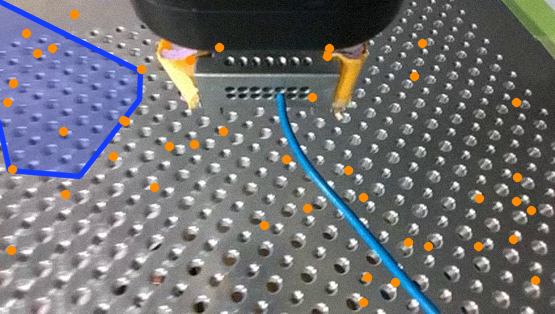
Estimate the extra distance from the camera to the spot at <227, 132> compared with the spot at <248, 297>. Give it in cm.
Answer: The gap is 6.1 centimeters.
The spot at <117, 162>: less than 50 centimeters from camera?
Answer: Yes
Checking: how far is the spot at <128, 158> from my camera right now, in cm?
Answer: The camera is 25.9 centimeters from the spot at <128, 158>.
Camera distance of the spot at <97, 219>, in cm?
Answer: It's about 23.5 centimeters away.
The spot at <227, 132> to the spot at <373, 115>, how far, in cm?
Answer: Roughly 10.9 centimeters in a straight line.
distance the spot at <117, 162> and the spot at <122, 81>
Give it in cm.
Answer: approx 7.3 centimeters
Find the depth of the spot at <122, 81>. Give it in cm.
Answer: It's 29.9 centimeters away.
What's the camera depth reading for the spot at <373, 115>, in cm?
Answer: Looks like 29.2 centimeters.
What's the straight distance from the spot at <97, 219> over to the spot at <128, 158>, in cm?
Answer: About 4.4 centimeters, straight-line.
